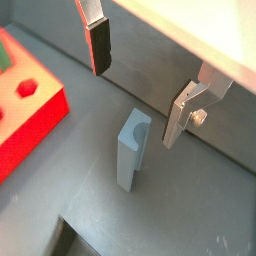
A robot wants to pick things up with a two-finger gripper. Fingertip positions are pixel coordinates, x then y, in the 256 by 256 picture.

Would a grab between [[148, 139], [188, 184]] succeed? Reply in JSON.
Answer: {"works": false, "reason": "finger_hits_object"}

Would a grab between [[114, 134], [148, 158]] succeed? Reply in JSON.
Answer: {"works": true}

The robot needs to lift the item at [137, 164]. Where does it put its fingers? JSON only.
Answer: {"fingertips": [[117, 135], [146, 156]]}

